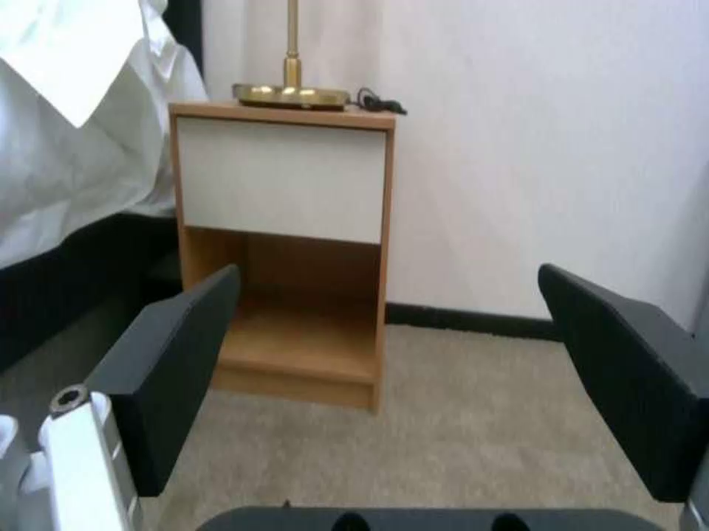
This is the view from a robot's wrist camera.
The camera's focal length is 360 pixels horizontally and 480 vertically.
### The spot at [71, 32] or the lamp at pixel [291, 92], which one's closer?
the spot at [71, 32]

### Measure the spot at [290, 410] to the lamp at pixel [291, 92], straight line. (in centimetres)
46.0cm

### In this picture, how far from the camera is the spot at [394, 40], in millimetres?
864mm

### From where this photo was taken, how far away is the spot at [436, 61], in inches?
34.1in

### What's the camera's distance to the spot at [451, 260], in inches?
38.8in

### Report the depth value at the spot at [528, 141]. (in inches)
35.0in

